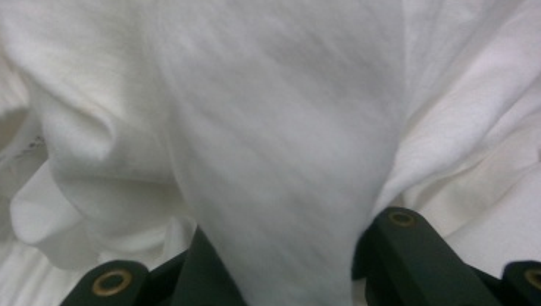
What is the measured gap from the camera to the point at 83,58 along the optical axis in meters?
0.088

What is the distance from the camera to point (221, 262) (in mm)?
64

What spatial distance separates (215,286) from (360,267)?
0.122 ft

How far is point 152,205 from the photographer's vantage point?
107 mm

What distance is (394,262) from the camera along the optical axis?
6.3 centimetres

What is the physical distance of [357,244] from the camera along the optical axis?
77 mm

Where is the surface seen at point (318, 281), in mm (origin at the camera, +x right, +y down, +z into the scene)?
(10, 28, 70)

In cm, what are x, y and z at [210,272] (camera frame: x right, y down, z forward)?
(-1.1, 2.3, 6.1)

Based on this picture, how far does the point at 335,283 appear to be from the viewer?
2.79 inches

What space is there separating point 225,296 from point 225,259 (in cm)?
1.4

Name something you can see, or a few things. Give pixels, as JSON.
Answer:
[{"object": "garment", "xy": [284, 155]}]

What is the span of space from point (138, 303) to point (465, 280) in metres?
0.058

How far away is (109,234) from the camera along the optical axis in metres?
0.101

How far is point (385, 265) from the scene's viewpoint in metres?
0.065

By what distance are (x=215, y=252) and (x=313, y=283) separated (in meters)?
0.023

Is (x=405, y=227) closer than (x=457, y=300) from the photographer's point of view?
No
